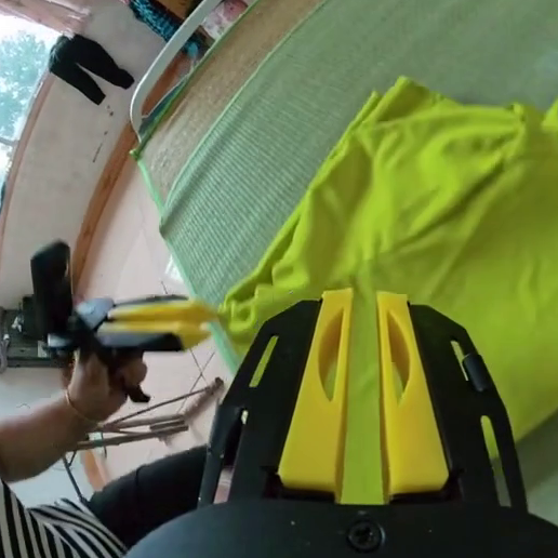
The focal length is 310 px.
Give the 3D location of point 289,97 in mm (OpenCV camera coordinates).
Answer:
(1, -239, 374)

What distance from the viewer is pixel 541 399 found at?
0.14 m

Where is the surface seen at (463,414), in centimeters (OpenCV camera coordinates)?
(4.4, 3.4, 6.1)

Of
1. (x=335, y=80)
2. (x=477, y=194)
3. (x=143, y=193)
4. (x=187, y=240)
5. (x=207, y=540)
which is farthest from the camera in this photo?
(x=143, y=193)

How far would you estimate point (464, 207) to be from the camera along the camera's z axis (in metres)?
0.19

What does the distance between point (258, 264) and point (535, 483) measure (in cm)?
33.4

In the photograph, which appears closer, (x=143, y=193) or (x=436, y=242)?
(x=436, y=242)

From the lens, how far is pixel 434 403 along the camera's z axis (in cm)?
6.6

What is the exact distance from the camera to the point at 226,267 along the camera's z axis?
0.38 metres

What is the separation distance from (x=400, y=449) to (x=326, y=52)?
0.45m

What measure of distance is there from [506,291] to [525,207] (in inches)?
2.54

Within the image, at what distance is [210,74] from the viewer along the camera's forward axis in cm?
54.7

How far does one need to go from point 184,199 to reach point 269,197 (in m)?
0.19

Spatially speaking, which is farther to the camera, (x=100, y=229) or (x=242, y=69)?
(x=100, y=229)

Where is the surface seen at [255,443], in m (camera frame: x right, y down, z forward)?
(-0.007, 0.038, 0.067)

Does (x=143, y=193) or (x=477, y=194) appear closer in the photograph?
(x=477, y=194)

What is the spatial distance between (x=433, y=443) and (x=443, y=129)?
240 mm

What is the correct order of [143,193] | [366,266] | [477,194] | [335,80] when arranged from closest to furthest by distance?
[477,194]
[366,266]
[335,80]
[143,193]

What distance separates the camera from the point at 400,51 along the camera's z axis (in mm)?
275

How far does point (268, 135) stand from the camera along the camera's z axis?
1.255 ft

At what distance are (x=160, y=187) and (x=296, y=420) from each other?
565 millimetres

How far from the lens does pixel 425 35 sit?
0.844 ft

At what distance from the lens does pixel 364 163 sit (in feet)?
0.83
